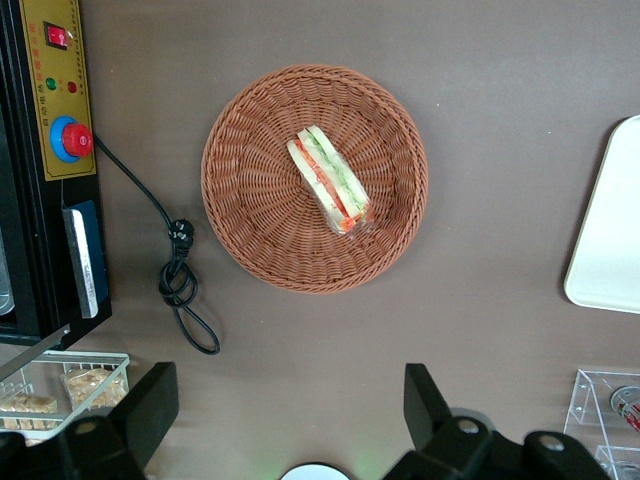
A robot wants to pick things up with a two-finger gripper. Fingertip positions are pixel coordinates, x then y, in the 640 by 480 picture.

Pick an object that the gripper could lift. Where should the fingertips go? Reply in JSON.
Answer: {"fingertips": [[311, 200], [359, 168]]}

